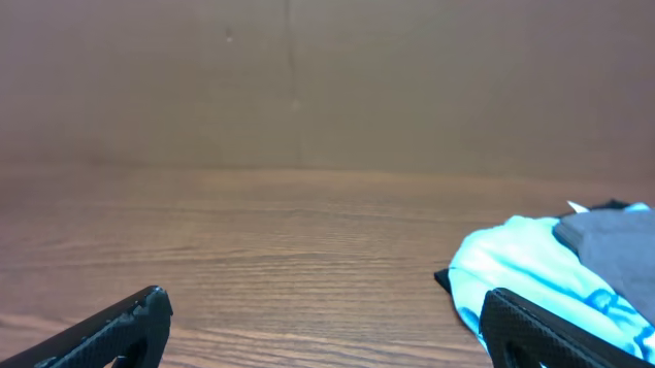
Measured from the camera, the point at <98, 25> sits behind the point at <526, 280> by 232 millimeters.
From where the picture was taken, the point at <207, 295> is about 353 millimeters away.
Of the point at <431, 61> and the point at <303, 268>, the one in front from the camera's view is the point at <303, 268>.
The point at <162, 41> appears at a camera distance of 548 millimeters.
The real-world distance between the point at <431, 61> and the point at <207, 295> is approximately 462 millimeters.
